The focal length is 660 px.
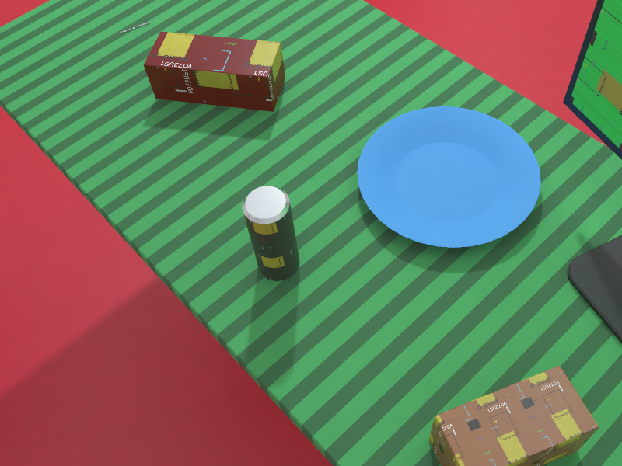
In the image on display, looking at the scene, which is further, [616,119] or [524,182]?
[524,182]

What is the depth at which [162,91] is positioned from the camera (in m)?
1.002

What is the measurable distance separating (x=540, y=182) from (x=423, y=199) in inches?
5.92

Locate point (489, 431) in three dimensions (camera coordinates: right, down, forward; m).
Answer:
(0.169, 0.188, 0.623)

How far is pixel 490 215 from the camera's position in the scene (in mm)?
846

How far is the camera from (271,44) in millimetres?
966

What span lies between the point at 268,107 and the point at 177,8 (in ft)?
1.015

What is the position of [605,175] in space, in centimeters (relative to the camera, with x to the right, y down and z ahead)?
(39.1, -7.6, 87.6)

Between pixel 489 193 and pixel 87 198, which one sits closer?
pixel 489 193

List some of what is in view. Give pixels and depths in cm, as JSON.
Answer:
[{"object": "box", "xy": [515, 425], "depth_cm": 62.4}, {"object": "can", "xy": [271, 232], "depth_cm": 72.9}, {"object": "plate", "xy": [449, 176], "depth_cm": 89.0}]

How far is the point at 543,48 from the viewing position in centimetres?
201.1

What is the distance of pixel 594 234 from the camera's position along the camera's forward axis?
2.715ft

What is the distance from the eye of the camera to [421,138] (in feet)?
3.039

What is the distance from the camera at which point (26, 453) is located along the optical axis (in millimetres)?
1431

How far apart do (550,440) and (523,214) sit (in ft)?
1.001

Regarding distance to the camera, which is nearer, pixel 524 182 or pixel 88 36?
pixel 524 182

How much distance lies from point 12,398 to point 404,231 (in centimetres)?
111.5

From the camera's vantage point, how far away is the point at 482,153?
2.976 feet
